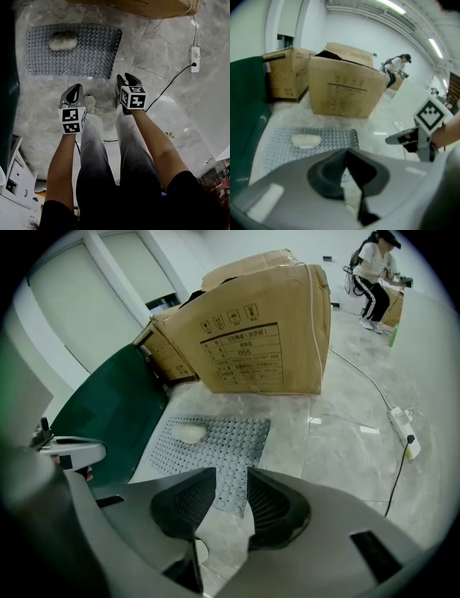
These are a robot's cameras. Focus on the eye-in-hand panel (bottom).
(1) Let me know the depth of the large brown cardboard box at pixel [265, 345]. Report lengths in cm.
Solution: 29.5 centimetres
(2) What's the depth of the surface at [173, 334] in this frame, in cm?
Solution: 34.8 centimetres
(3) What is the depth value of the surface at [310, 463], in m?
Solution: 0.281 metres
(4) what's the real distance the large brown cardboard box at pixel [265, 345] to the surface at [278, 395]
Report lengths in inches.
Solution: 9.4 inches
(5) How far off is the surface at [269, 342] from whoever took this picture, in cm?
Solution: 28.1 centimetres
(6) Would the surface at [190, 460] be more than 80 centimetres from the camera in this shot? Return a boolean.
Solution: false
